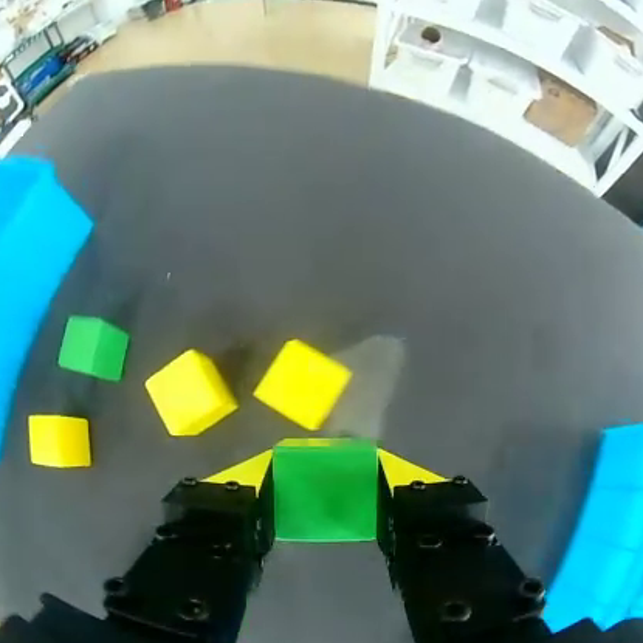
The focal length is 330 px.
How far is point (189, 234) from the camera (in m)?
0.190
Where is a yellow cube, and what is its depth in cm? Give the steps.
Pixel: (304, 381)
Edges: (272, 365), (335, 404)
Size in pixels = √((335 - 272)² + (404 - 365)²) = 74 px
True size ≈ 3.2 cm
Distance = focal length · true size / size in pixels = 330 · 3.2 / 74 = 14.3 cm
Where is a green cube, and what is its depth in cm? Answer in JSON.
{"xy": [95, 346], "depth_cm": 14.3}
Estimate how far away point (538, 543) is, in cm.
14.0
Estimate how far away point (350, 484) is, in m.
0.100
